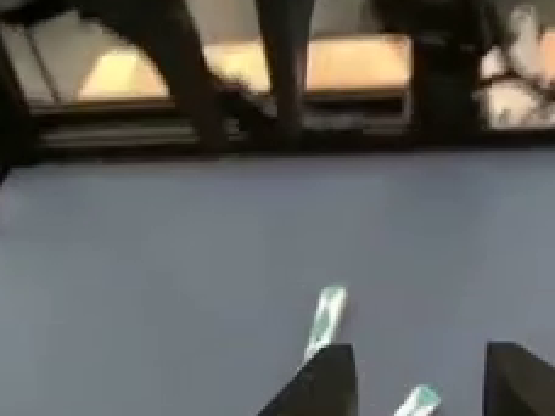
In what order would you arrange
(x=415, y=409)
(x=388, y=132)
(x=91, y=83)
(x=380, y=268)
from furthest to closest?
1. (x=91, y=83)
2. (x=388, y=132)
3. (x=380, y=268)
4. (x=415, y=409)

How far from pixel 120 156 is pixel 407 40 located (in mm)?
258

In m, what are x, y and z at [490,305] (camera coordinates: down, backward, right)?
(0.062, -0.487, 0.135)

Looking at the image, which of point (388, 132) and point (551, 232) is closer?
point (551, 232)

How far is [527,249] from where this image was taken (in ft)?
1.711

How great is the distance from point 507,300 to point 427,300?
51 millimetres

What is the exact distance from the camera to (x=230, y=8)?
2702 millimetres

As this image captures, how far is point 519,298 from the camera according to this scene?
487 millimetres

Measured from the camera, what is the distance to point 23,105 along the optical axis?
2.168 ft

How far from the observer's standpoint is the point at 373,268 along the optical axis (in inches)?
20.80

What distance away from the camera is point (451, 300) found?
49.4 centimetres

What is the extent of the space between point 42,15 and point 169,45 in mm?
67

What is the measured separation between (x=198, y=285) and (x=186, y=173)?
5.30 inches

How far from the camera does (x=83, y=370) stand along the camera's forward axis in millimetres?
493

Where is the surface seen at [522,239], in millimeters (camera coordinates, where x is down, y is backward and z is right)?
(22, -529, 169)

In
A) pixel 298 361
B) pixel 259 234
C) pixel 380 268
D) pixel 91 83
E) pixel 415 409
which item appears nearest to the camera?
pixel 415 409

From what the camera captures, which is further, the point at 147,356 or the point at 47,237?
the point at 47,237

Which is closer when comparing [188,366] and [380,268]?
[188,366]

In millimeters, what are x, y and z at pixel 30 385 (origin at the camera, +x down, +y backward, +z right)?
(111, -491, -153)

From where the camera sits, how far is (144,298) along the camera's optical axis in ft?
1.761

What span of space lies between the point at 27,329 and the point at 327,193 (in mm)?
235

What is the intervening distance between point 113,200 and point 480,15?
311 mm

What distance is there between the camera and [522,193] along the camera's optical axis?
22.37 inches
